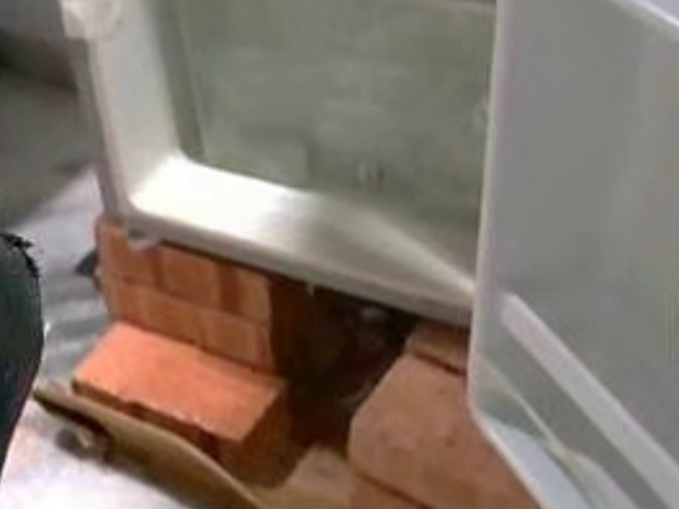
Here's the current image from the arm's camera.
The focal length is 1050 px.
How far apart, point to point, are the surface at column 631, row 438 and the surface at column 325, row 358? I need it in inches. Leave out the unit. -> 22.7
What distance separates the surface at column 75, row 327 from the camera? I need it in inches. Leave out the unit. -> 47.9
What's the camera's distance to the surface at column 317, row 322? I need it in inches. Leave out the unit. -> 42.4
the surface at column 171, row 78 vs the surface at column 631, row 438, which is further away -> surface at column 171, row 78
